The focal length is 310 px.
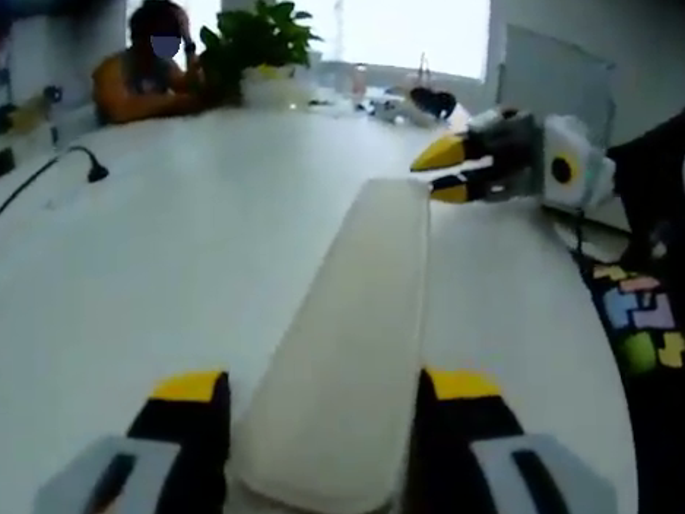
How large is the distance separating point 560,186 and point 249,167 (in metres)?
0.35

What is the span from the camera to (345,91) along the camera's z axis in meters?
1.33

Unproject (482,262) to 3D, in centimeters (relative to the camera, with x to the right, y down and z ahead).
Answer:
(11.0, 0.5, 22.2)

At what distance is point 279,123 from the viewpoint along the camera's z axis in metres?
0.61

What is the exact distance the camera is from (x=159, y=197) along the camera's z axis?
28.7cm

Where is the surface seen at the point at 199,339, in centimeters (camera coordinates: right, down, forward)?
(-7.6, 4.5, 14.7)

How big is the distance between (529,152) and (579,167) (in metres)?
0.06

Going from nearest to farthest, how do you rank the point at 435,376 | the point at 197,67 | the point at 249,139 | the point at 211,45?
the point at 435,376 < the point at 249,139 < the point at 211,45 < the point at 197,67

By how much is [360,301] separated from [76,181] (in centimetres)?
48.4

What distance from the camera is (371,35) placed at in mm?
1936

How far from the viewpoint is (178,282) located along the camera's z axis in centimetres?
18.2

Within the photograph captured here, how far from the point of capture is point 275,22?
713mm

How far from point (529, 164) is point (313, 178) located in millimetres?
235

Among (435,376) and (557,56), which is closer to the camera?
(435,376)

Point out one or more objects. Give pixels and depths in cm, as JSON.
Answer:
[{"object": "plant", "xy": [256, 38], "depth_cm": 71.5}, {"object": "worktop", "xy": [114, 286], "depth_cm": 16.9}]

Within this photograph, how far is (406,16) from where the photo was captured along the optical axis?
5.796 ft

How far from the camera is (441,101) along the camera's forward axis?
768mm

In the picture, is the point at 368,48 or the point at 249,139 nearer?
the point at 249,139
